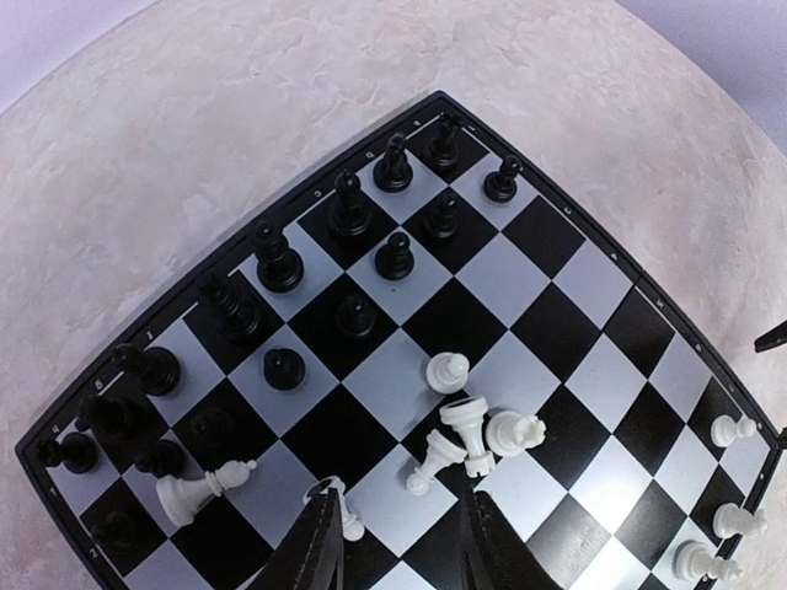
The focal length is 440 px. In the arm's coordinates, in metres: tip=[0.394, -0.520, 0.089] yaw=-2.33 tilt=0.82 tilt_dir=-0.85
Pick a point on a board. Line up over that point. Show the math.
Board: pixel (572, 338)
Going straight down, the gripper lands at: (385, 490)
Error right in the picture ≈ 0.081 m
Error up in the picture ≈ 0.057 m
Picture right, in the arm's axes = (cos(yaw), sin(yaw)) = (cos(-2.33), sin(-2.33)) = (-0.688, -0.725)
Picture up, in the arm's axes = (-sin(yaw), cos(yaw)) = (0.725, -0.688)
Move = error right · picture right + error up · picture up = 0.081 · (-0.688, -0.725) + 0.057 · (0.725, -0.688) = (-0.014, -0.098) m
Goal = tip + move = (0.394, -0.520) + (-0.014, -0.098) = (0.380, -0.618) m
Length of the move = √((-0.014)² + (-0.098)²) = 0.099 m
Lined up to begin with (within 0.02 m)? 0.099 ≥ 0.02, so no
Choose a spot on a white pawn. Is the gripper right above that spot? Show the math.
White pawn: pixel (444, 454)
Going straight down, the gripper lands at: (385, 490)
Error right in the picture ≈ 0.019 m
Error up in the picture ≈ 0.013 m
Picture right, in the arm's axes = (cos(yaw), sin(yaw)) = (cos(-2.33), sin(-2.33)) = (-0.688, -0.725)
Picture up, in the arm's axes = (-sin(yaw), cos(yaw)) = (0.725, -0.688)
Move = error right · picture right + error up · picture up = 0.019 · (-0.688, -0.725) + 0.013 · (0.725, -0.688) = (-0.004, -0.023) m
Goal = tip + move = (0.394, -0.520) + (-0.004, -0.023) = (0.390, -0.543) m
Length of the move = √((-0.004)² + (-0.023)²) = 0.023 m
Lined up (within 0.02 m)? 0.023 ≥ 0.02, so no
